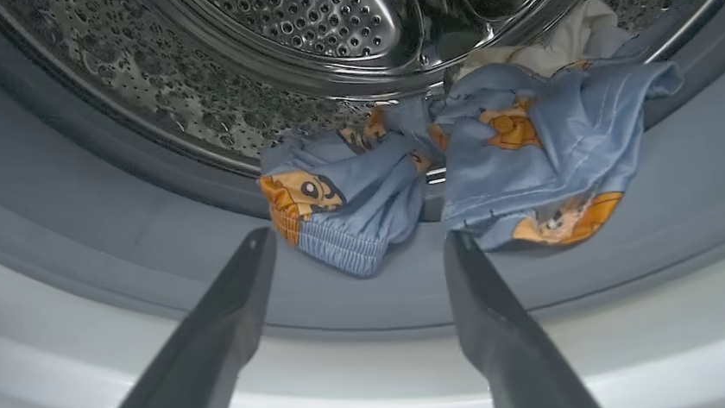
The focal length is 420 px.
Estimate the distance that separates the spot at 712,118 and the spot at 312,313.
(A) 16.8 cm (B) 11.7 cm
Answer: (A) 16.8 cm
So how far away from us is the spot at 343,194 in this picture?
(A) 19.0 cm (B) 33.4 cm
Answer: (A) 19.0 cm
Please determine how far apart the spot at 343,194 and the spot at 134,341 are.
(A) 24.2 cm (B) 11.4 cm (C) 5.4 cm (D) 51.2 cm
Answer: (B) 11.4 cm
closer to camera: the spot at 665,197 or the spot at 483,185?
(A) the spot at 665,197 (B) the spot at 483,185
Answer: (A) the spot at 665,197
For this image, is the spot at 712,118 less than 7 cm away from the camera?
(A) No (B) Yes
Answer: (A) No
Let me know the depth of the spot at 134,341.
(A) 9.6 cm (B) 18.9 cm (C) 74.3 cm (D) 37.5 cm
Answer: (B) 18.9 cm
